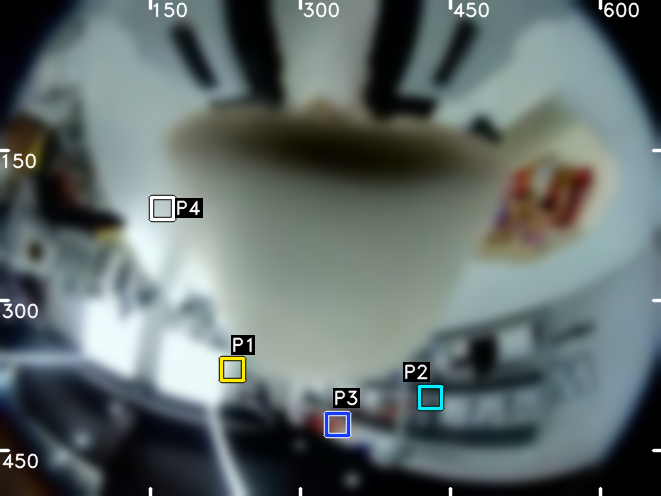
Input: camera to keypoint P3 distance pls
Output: 3.19 meters.
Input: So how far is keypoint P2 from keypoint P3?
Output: 2.62 meters.
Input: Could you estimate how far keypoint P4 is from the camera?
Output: 0.24 meters.
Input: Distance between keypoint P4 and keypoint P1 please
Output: 5.48 meters.
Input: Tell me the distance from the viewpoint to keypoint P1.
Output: 4.35 meters.
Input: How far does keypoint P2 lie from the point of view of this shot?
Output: 1.57 meters.
